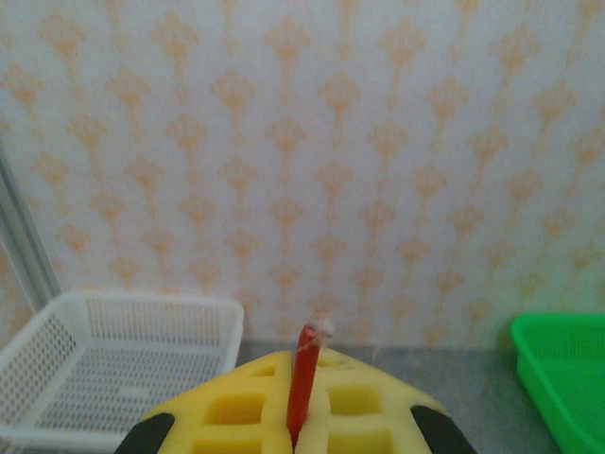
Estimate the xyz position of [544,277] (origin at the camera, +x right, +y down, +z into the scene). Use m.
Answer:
(0.426, 0.086, 0.637)

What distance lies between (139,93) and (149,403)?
479 millimetres

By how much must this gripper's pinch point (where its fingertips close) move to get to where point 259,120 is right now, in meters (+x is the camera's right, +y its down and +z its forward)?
(-0.055, -0.184, 0.422)

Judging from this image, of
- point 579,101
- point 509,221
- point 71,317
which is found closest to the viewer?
point 579,101

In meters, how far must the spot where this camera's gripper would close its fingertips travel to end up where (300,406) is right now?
0.027

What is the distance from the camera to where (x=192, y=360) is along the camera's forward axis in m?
0.672

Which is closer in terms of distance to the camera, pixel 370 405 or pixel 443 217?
pixel 370 405

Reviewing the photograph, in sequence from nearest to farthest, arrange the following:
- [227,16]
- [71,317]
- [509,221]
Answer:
[227,16] → [509,221] → [71,317]

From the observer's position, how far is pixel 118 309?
2.237ft

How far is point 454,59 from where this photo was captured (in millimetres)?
468

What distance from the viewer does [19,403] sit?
560mm

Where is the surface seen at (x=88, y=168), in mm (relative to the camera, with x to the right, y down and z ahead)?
(-318, -90, 560)

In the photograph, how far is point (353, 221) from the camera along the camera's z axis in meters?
0.594

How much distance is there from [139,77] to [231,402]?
20.39 inches

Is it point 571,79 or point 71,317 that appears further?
point 71,317

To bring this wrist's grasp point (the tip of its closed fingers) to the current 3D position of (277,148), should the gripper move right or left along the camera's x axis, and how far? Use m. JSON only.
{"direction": "left", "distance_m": 0.031}

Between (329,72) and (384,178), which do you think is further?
(384,178)

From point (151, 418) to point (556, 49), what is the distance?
0.584 metres

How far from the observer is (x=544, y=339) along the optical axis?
0.669 metres

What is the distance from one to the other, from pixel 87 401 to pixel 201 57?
562 millimetres

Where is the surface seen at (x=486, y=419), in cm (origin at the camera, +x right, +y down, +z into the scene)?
(30.5, 31.0, 59.7)

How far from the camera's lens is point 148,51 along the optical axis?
0.474 metres

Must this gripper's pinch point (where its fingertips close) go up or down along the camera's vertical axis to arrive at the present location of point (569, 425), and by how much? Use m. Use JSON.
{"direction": "down", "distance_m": 0.230}

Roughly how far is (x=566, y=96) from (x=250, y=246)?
1.639 feet

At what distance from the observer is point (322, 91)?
49.4 centimetres

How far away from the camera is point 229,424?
6.6 centimetres

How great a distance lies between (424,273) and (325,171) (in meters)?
0.257
